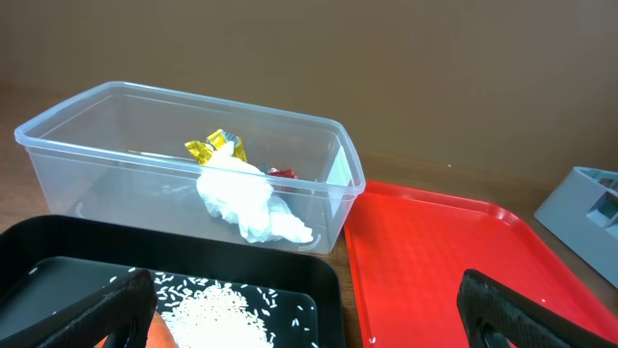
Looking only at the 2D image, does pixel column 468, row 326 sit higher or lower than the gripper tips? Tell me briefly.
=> Pixel column 468, row 326 is lower in the 2D image.
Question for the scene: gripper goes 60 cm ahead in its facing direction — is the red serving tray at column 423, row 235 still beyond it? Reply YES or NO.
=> NO.
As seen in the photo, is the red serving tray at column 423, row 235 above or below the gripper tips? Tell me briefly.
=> The red serving tray at column 423, row 235 appears above the gripper tips in the photo.
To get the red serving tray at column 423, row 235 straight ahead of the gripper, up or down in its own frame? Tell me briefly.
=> The gripper should go down.
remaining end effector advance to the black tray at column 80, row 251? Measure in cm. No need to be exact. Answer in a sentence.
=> In the pointing direction, the distance still to close between the jaws and the black tray at column 80, row 251 is 15 cm.
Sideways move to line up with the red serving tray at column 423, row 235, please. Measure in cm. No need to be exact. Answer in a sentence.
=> Centering the tool tip on the red serving tray at column 423, row 235 calls for a sideways translation of 15 cm to the right.
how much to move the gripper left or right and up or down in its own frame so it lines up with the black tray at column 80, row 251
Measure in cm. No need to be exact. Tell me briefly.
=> Shift 20 cm to the left and 11 cm down.
